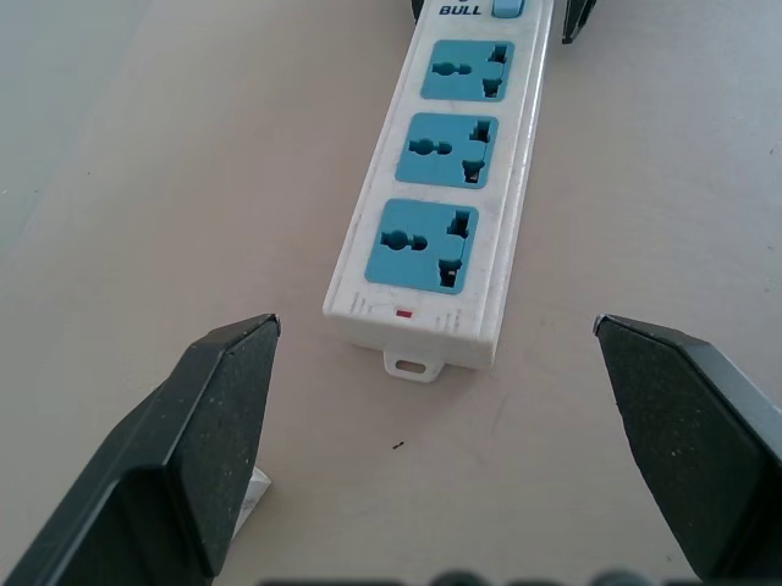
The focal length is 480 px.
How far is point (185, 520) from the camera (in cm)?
6.3
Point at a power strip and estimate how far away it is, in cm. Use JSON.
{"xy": [417, 293], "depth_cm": 15.6}
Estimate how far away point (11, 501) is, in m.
0.192
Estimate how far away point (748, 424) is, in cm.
6.2
